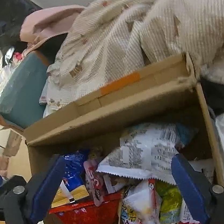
From where this photo was taken, how far away is the dark garment seen at [216, 94] (mm)?
Answer:
about 251 mm
From where this photo was taken, how far away is the large white packet seen at [144, 151] (mm)?
Answer:
about 175 mm
From where this photo was taken, how far away is the open cardboard box seen at [113, 120] (mm)?
Answer:
about 202 mm
From where this photo was taken, how far away is the spot at pixel [16, 127] (mm)?
Answer:
about 541 mm
From where this photo was taken, how far away is the spot at pixel [163, 157] (mm)?
Answer:
about 166 mm
